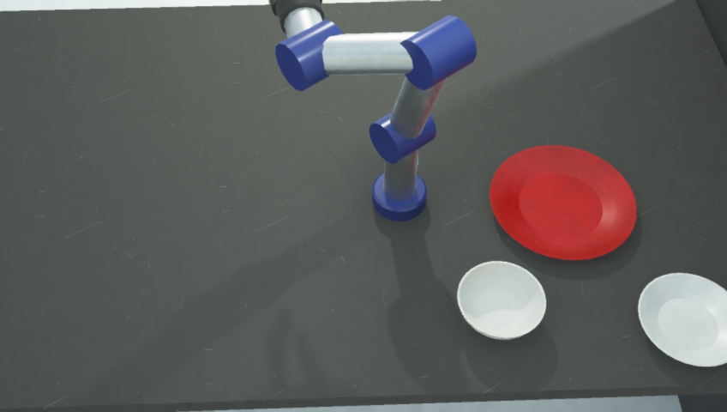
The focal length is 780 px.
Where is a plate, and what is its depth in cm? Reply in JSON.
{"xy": [563, 202], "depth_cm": 137.1}
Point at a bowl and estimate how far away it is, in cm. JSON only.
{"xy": [501, 299], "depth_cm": 125.2}
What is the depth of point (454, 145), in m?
1.460
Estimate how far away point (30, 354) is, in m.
1.201
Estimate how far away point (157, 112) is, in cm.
151.4
